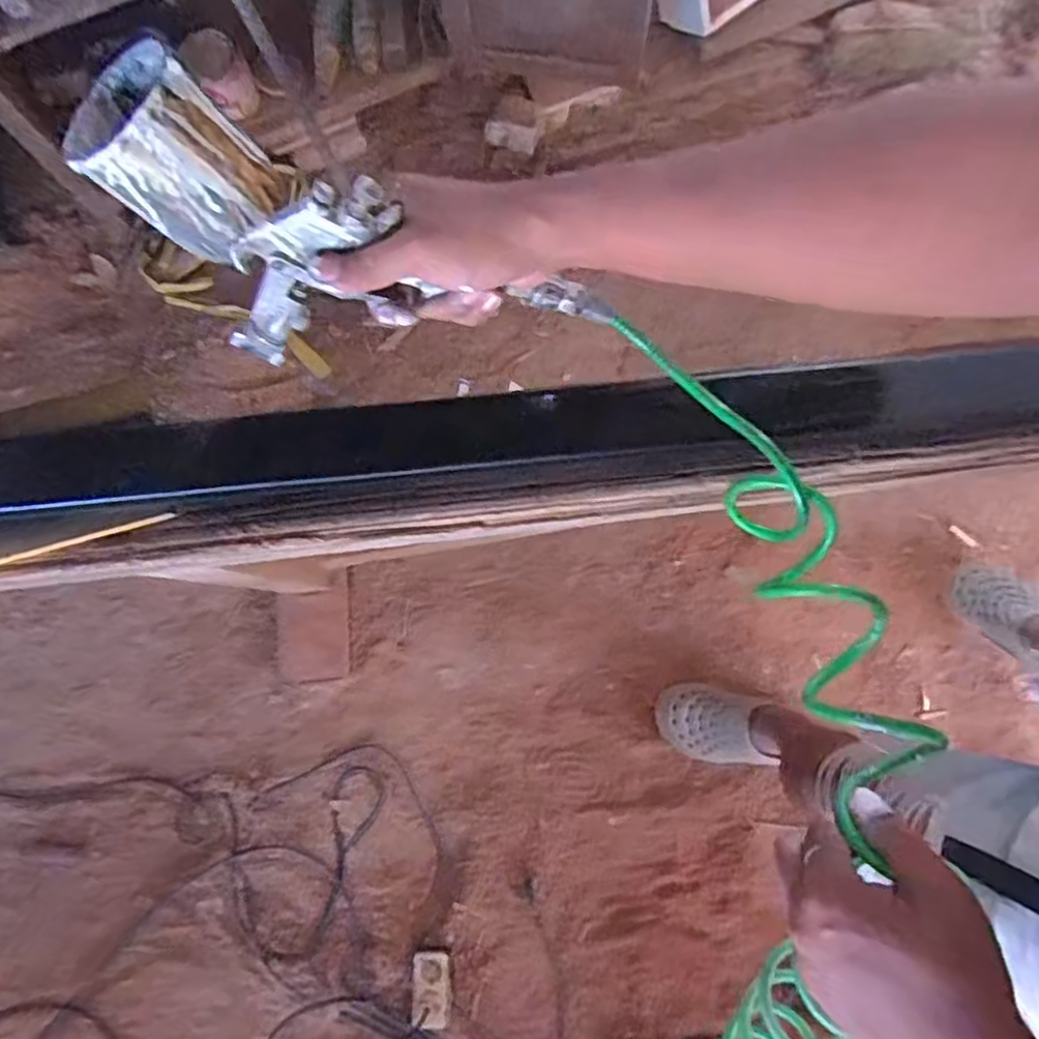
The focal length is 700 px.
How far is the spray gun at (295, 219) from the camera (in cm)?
42.3
